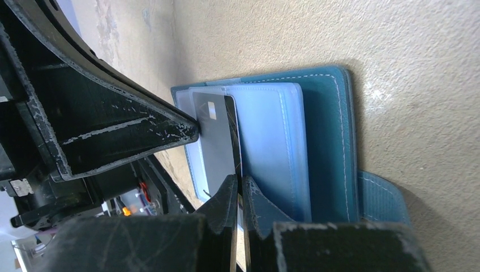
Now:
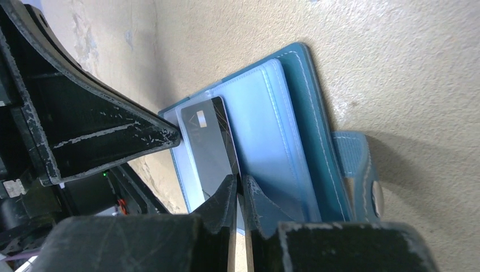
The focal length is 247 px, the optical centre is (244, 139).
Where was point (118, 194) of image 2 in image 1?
[139, 177]
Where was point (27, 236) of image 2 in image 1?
[54, 214]
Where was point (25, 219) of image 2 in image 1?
[52, 199]
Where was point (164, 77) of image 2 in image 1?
[182, 61]
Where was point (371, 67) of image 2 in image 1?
[446, 57]
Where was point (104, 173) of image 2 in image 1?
hidden
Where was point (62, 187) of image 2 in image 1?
hidden
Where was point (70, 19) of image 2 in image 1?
out of view
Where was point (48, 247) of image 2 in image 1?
on the gripper
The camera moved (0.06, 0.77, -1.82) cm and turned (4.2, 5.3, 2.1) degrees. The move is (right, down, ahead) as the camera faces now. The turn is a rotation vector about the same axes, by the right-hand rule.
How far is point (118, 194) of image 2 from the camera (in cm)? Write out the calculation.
In image 1: (139, 177)
Lens distortion: small
Corrected for the turn = (139, 177) rotated by (-4.2, -5.3, -2.1) degrees = (111, 203)
Disparity in y = 203 - 194 = 9 px, too small to triangulate
Estimated depth ≈ 36.7 cm
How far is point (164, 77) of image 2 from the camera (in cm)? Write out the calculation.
In image 1: (182, 61)
Lens distortion: small
Corrected for the turn = (182, 61) rotated by (-4.2, -5.3, -2.1) degrees = (156, 81)
Disparity in x = 156 - 164 = -8 px, too small to triangulate
Estimated depth ≈ 19.8 cm
